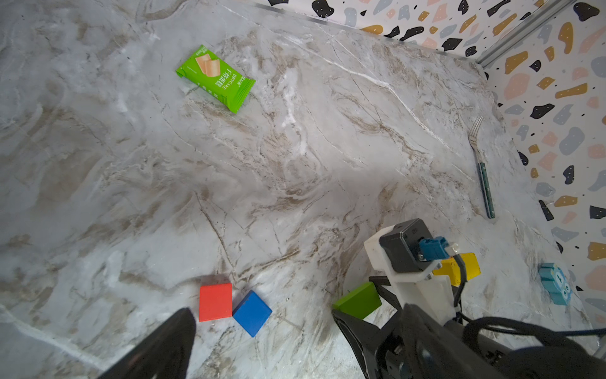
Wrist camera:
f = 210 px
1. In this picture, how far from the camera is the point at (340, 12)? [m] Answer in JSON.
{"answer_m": 0.430}
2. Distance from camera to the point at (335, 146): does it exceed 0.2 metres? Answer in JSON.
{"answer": true}
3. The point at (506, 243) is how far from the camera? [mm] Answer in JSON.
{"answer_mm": 440}
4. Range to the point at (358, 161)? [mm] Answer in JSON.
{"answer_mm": 345}
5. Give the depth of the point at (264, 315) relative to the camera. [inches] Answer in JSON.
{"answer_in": 8.8}
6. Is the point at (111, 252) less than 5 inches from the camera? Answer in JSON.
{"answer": false}
